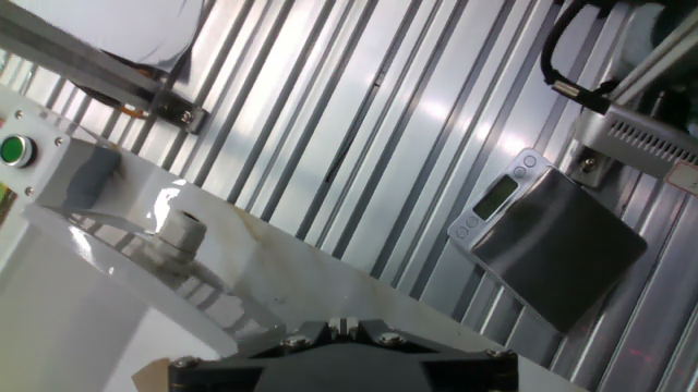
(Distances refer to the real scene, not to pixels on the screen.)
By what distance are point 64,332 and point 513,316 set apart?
1.190ft

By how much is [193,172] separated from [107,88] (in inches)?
4.54

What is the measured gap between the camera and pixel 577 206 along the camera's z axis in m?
0.415

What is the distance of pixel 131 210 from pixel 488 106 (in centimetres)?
36.7

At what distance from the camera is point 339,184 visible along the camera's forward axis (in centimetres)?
47.1

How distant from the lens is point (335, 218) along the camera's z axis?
467mm

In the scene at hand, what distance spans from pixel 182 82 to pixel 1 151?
0.174m

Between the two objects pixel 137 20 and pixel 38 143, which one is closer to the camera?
pixel 38 143

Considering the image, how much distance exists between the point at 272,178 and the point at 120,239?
179 mm

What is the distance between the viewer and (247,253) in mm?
477

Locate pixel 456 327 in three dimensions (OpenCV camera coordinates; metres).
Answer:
(0.091, 0.119, 0.432)

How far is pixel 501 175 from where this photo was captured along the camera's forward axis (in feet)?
1.420

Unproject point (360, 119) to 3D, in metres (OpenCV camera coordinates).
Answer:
(0.008, -0.071, 0.481)

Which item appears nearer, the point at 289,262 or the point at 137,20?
the point at 289,262

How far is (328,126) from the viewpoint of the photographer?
0.480m

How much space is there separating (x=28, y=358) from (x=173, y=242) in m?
0.167

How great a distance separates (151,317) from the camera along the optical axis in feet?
1.218

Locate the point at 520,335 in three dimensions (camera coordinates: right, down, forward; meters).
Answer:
(0.144, 0.124, 0.423)

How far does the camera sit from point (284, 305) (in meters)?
0.463

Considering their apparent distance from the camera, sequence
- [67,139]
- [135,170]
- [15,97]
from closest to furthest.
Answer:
1. [67,139]
2. [135,170]
3. [15,97]

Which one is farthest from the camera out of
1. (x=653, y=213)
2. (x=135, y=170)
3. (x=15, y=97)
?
(x=15, y=97)

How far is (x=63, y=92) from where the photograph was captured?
54.1 centimetres

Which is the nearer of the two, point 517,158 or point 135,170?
point 517,158
